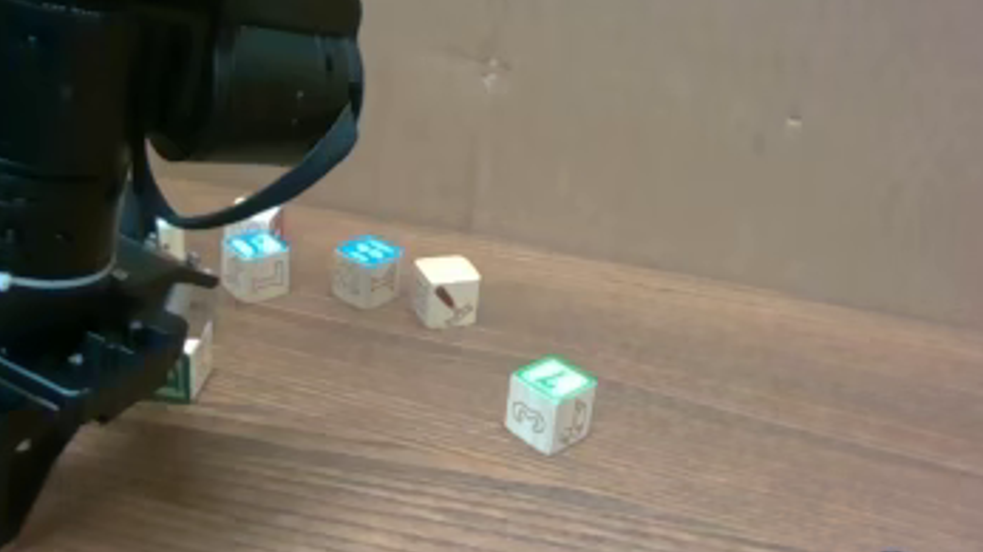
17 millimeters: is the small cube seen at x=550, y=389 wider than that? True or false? true
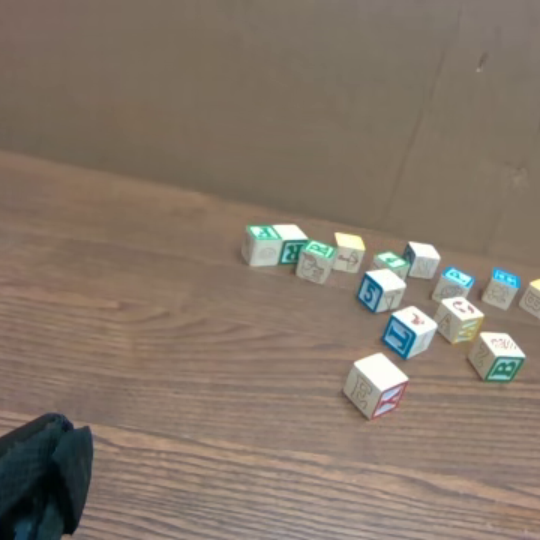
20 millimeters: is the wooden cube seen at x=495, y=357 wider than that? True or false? true
